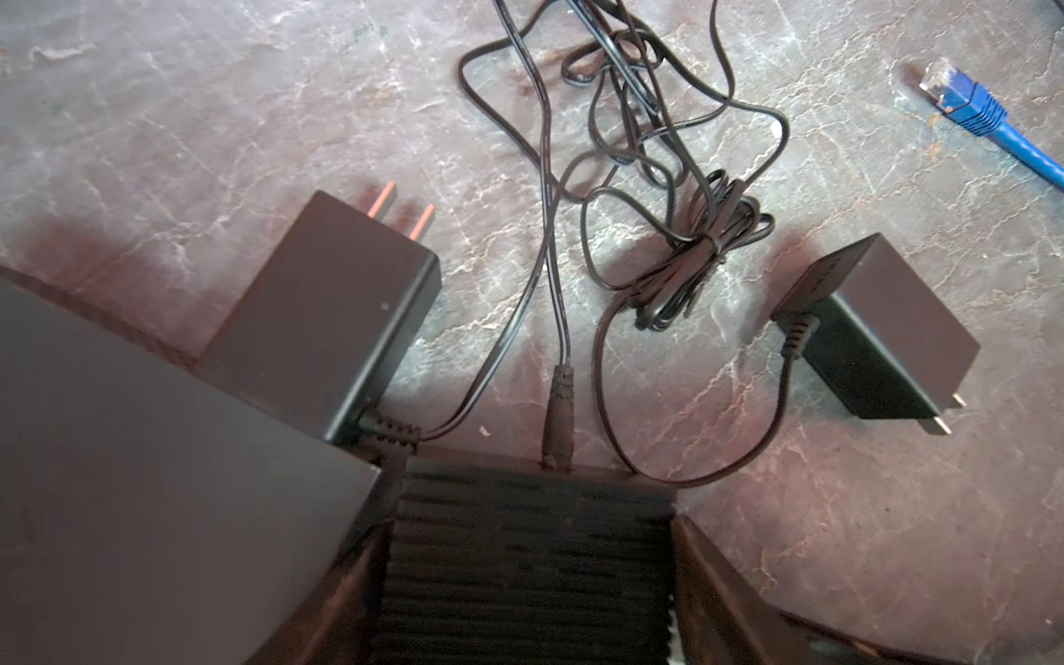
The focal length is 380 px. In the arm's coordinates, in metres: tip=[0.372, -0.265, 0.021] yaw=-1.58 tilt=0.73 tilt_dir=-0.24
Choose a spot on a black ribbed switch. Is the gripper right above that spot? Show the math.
Black ribbed switch: pixel (530, 582)
Where the gripper would land: (524, 546)
Error right in the image ≈ -0.002 m
Error up in the image ≈ -0.002 m
Image right, in the arm's axes = (cos(yaw), sin(yaw)) = (cos(-1.58), sin(-1.58)) = (-0.009, -1.000)
Image up, in the arm's axes = (-sin(yaw), cos(yaw)) = (1.000, -0.009)
Move = error right × image right + error up × image up = -0.002 × (-0.009, -1.000) + (-0.002) × (1.000, -0.009) = (-0.002, 0.002) m
Target = tip + move = (0.372, -0.265) + (-0.002, 0.002) = (0.370, -0.263) m
Distance to move = √((-0.002)² + 0.002²) = 0.003 m
Lined up (within 0.02 m)? 0.003 < 0.02, so yes
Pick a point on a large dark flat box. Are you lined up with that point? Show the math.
Large dark flat box: pixel (143, 461)
Where the gripper would land: (524, 546)
Error right in the image ≈ -0.080 m
Error up in the image ≈ 0.021 m
Image right, in the arm's axes = (cos(yaw), sin(yaw)) = (cos(-1.58), sin(-1.58)) = (-0.009, -1.000)
Image up, in the arm's axes = (-sin(yaw), cos(yaw)) = (1.000, -0.009)
Move = error right × image right + error up × image up = -0.080 × (-0.009, -1.000) + 0.021 × (1.000, -0.009) = (0.022, 0.080) m
Target = tip + move = (0.372, -0.265) + (0.022, 0.080) = (0.394, -0.185) m
Distance to move = √(0.022² + 0.080²) = 0.083 m
Lined up (within 0.02 m)? 0.083 ≥ 0.02, so no
